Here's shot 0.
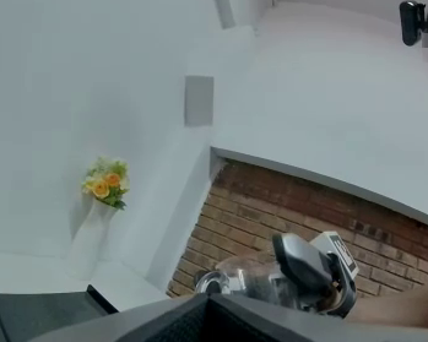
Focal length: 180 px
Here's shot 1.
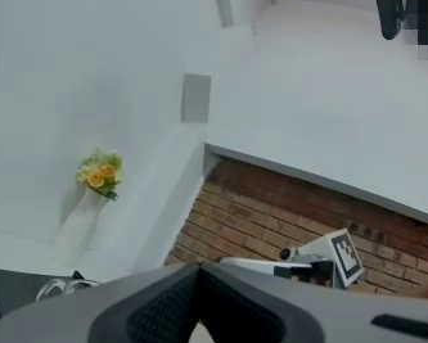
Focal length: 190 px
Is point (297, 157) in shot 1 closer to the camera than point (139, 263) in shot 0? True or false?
false

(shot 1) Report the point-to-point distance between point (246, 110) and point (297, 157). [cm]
approx. 34.0 centimeters

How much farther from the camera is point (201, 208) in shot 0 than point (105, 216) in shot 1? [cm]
23.8 centimeters

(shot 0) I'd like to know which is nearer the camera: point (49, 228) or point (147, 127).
point (49, 228)

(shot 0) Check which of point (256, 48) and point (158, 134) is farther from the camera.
point (256, 48)

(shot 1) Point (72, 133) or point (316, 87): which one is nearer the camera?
point (72, 133)

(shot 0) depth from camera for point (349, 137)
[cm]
approx. 70.3 centimeters

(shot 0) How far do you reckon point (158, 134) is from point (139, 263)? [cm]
approx. 53.8 centimeters

